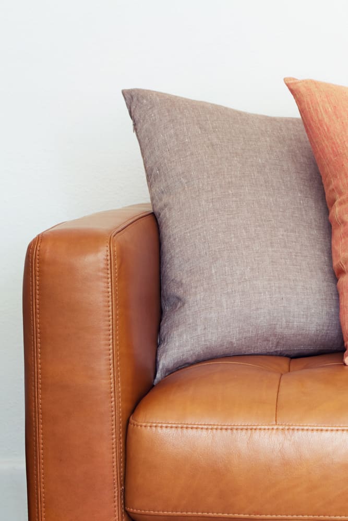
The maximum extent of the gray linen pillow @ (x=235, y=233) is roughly 0.45 meters.
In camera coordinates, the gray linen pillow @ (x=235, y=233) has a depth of 1.49 meters.
